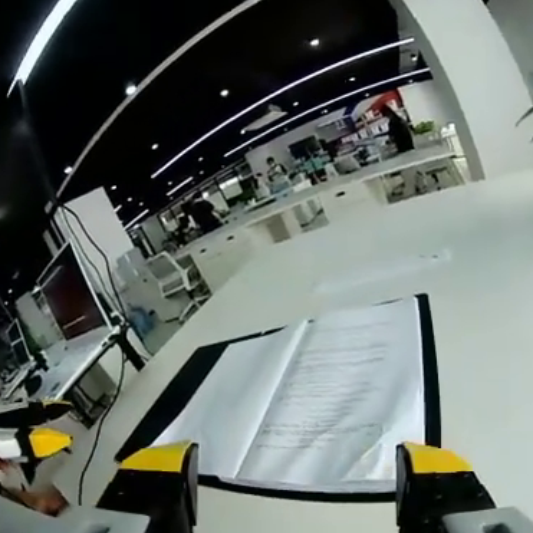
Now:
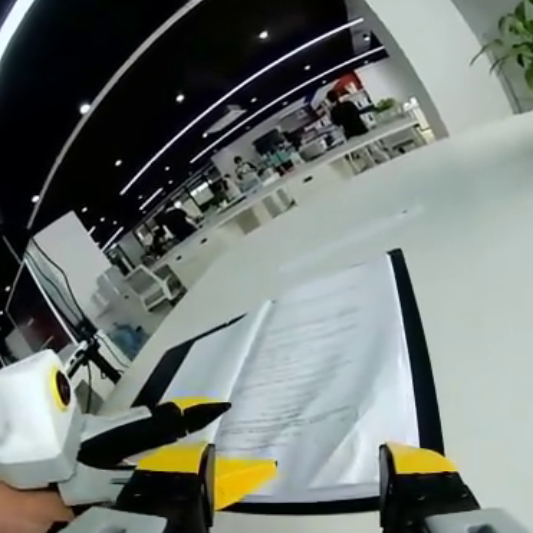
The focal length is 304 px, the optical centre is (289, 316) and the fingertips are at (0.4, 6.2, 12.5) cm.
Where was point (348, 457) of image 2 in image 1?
[372, 461]
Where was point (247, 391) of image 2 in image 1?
[288, 400]
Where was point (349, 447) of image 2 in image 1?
[374, 454]
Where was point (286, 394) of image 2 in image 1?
[323, 407]
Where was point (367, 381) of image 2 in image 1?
[391, 406]
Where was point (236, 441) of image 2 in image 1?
[279, 440]
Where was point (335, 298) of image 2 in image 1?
[367, 330]
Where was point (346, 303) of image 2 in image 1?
[377, 338]
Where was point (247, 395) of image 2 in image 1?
[288, 403]
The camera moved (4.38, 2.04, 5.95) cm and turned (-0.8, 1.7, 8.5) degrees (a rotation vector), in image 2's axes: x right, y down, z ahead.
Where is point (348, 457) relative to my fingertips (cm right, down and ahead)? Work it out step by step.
In image 1: (372, 461)
Lens distortion: too large to triangulate
Estimated depth ~ 17.2 cm
Right of the camera ~ 3.6 cm
Down from the camera ~ 8.8 cm
From the fingertips = (right, down, depth) - fingertips = (3.6, 8.8, 17.2) - (0.4, 6.2, 12.5) = (3.2, 2.6, 4.7) cm
Between the fingers? no
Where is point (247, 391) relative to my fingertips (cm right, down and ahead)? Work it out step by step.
In image 1: (288, 400)
Lens distortion: small
Without the rotation = (288, 400) rotated by (0.8, -1.7, -8.5) degrees = (291, 395)
Shift in x = 291 - 247 = 44 px
Pixels from centre = 291 - 289 = 2 px
Depth = (focal length * move right - pixels from centre * move ahead) / shift = (304 * 4.38 - 2 * 5.95) / 44 = (1331.52 - 11.9) / 44 = 1319.62 / 44 = 30.0 cm
Right of the camera ~ -4.3 cm
Down from the camera ~ 7.6 cm
From the fingertips = (right, down, depth) - fingertips = (-4.3, 7.6, 30.0) - (0.4, 6.2, 12.5) = (-4.7, 1.4, 17.5) cm
Between the fingers? no
